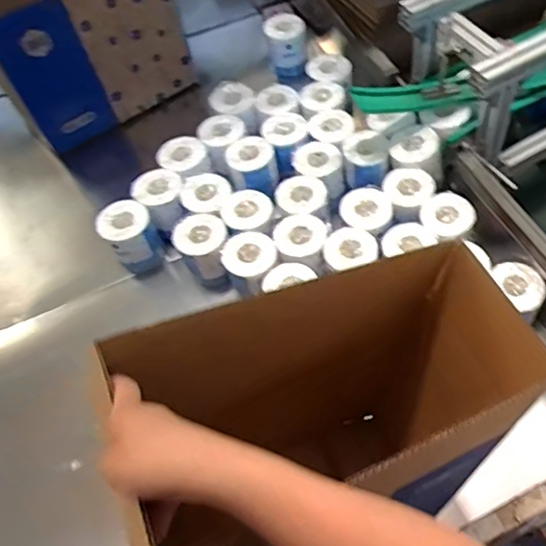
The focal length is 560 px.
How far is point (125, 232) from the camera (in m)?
1.060
